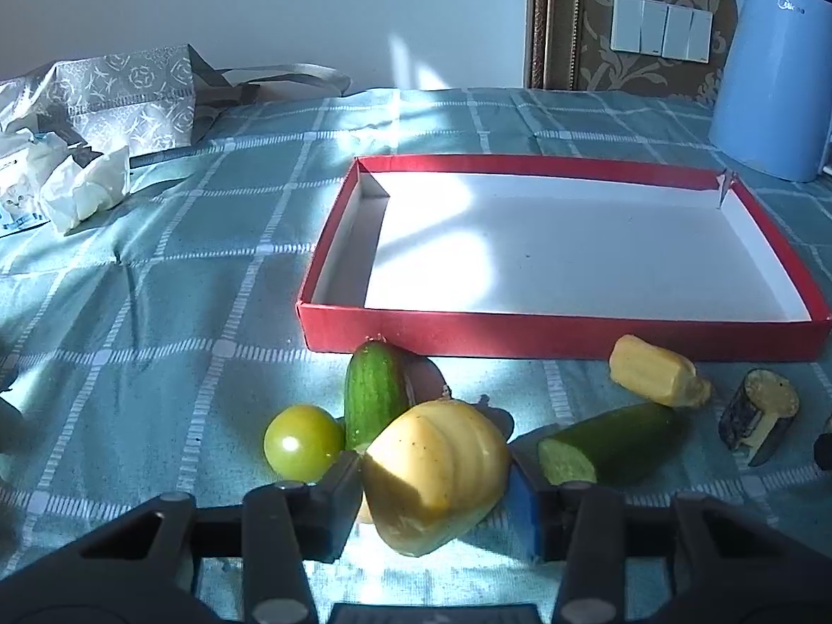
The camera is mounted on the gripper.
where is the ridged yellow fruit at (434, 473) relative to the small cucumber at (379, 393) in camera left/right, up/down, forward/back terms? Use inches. 0.9 right, 0.4 down, 3.4 back
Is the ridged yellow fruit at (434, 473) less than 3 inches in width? yes
